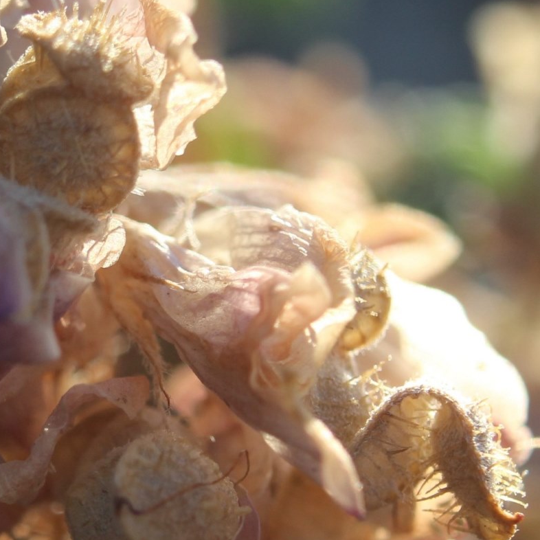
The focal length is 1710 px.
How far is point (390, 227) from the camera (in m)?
0.072
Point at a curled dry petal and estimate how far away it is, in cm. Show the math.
Location: (243, 338)
Endpoints: (126, 222), (359, 488)
Span in pixels = √((359 − 126)² + (488 − 222)²) = 354 px
True span ≈ 1.2 cm
Depth = focal length × true span ÷ span in pixels = 1710 × 1.2 ÷ 354 = 5.8 cm
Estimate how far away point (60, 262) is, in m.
0.057
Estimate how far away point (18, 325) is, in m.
0.051
